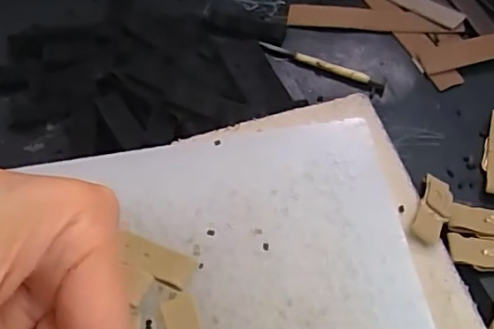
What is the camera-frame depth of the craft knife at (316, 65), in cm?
38.2
